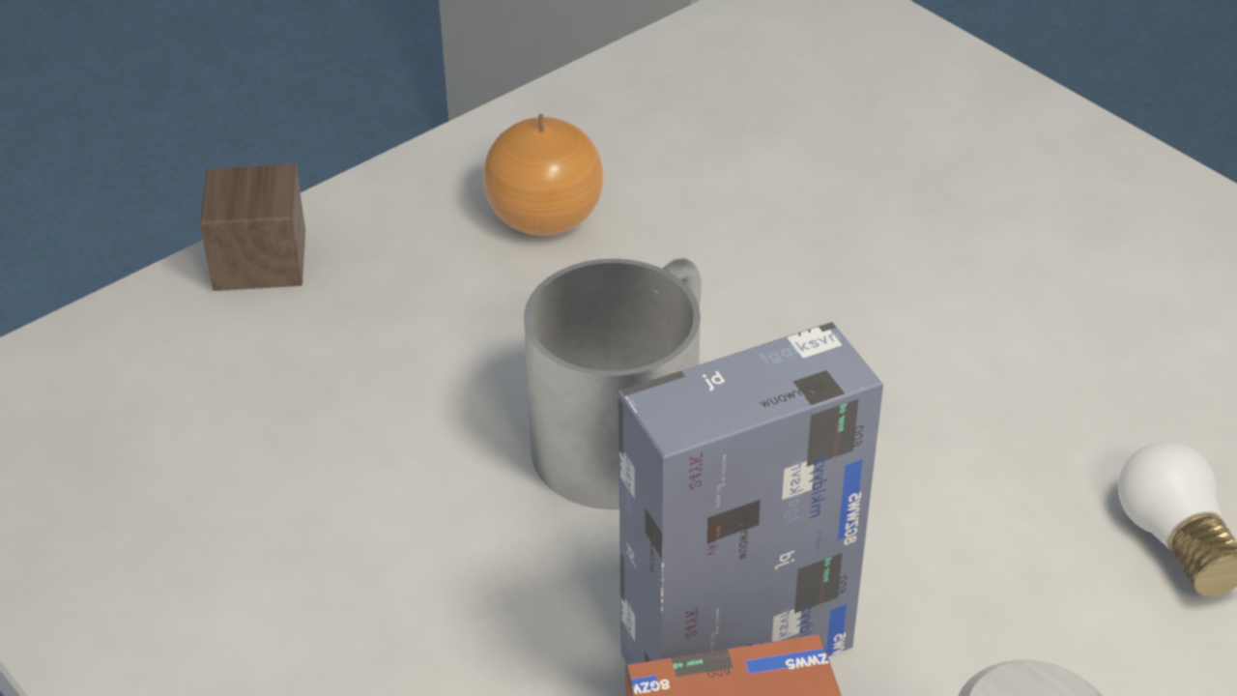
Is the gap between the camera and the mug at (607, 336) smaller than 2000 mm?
Yep

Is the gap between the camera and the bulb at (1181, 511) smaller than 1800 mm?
Yep

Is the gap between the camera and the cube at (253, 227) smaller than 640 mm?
Nope

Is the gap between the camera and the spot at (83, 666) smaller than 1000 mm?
Yep

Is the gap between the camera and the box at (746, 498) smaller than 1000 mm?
Yep

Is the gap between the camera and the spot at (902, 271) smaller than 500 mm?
Nope

